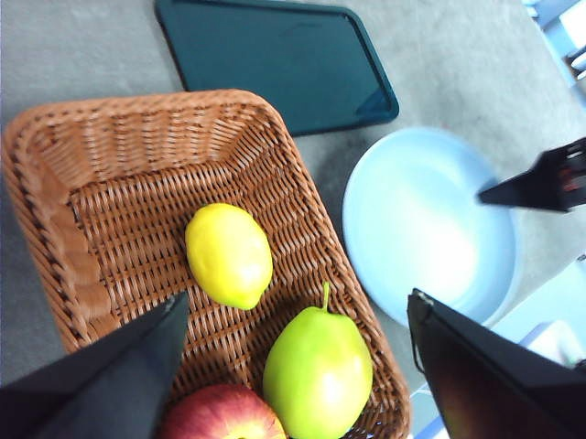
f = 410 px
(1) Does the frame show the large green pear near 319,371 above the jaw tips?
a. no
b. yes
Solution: a.
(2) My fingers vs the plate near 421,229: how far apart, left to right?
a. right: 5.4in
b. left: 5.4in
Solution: a.
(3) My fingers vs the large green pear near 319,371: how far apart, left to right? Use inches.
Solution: Right: 0.5in.
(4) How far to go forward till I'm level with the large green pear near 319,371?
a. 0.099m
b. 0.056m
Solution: a.
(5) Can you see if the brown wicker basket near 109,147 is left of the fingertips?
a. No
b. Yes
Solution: b.
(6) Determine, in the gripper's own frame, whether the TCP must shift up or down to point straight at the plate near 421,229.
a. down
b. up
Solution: a.
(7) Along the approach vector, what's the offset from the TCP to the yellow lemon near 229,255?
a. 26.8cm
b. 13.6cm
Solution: b.
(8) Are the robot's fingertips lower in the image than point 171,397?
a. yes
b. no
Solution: b.
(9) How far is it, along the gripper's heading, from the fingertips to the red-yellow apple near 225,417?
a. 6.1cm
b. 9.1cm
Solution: a.
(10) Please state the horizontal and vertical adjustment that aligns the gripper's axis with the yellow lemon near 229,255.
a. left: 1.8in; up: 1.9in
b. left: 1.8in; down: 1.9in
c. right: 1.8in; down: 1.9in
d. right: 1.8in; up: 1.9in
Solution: b.
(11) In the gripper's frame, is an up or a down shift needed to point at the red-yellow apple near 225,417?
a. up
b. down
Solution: b.
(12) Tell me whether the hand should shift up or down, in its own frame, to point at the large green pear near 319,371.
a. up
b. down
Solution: b.
